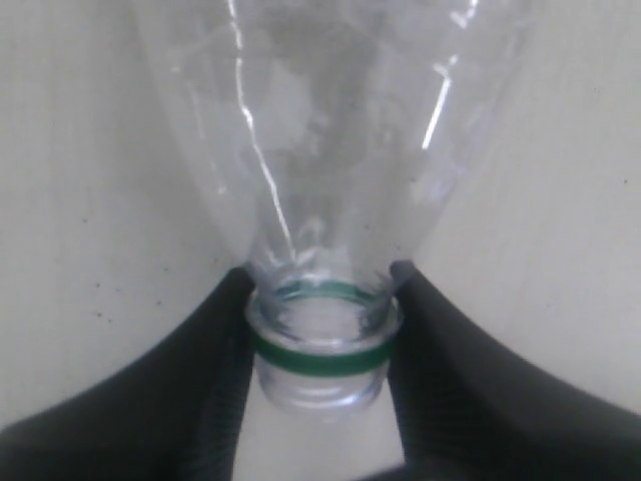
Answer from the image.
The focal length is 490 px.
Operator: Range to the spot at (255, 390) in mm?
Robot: Around 72 mm.
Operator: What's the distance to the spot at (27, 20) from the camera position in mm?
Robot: Around 104 mm.
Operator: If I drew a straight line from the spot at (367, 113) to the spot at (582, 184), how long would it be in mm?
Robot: Around 62 mm.
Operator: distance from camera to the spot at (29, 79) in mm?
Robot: Around 108 mm.
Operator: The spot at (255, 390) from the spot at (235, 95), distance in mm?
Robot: Around 69 mm.
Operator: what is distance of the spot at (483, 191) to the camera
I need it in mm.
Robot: Around 129 mm.
